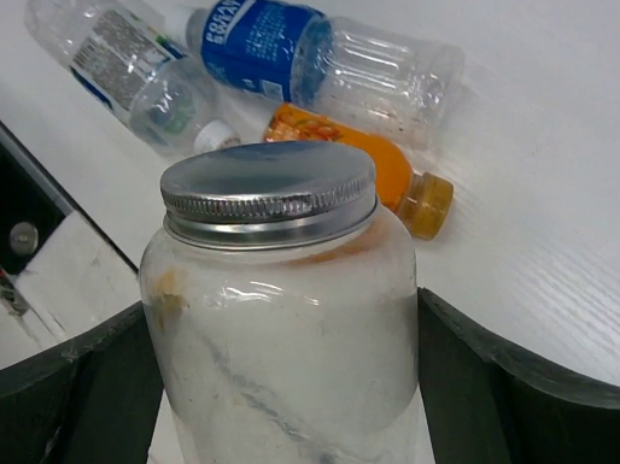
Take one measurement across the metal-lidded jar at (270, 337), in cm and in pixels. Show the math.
True size ≈ 6.8 cm
Edge pixels: (153, 345), (416, 328)
Size in the image = sqrt((416 - 153)^2 + (345 - 328)^2) = 264 px
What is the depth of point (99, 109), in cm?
39.9
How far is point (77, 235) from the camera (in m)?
0.393
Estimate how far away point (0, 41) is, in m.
0.435
